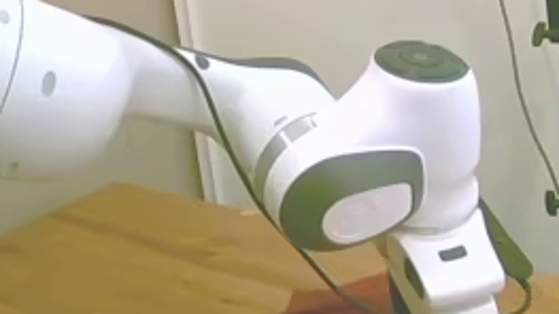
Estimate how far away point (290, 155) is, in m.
0.586
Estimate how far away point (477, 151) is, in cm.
62.1
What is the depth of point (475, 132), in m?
0.609
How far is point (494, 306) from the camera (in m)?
0.630
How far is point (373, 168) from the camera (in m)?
0.572
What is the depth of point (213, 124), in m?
0.658
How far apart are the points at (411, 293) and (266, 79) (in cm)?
22.8
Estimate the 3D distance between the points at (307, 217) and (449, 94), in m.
0.132
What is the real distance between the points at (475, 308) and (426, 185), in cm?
10.6
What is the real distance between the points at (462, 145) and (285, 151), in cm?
12.9
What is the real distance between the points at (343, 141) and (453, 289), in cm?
14.7
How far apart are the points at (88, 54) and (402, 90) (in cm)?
22.8
